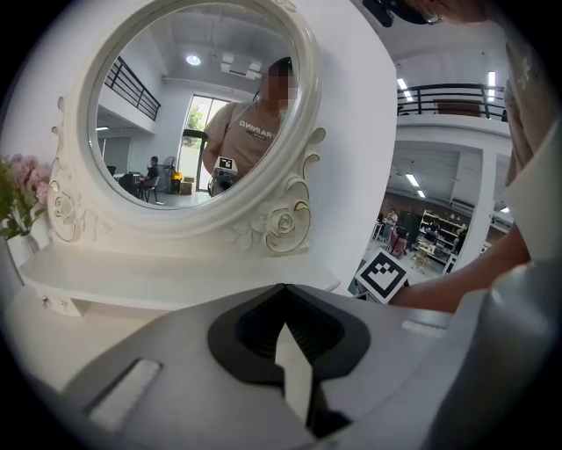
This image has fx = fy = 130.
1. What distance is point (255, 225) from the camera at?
10.9 inches or so.
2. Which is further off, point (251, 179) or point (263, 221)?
Point (263, 221) is the farther one.
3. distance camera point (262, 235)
That's 11.4 inches.
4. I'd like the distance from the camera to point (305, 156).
Close to 10.5 inches.
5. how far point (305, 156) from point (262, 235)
That's roughly 7.8 inches.
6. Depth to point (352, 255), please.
24.5 inches, roughly.
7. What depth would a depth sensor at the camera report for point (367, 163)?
Roughly 17.5 inches.
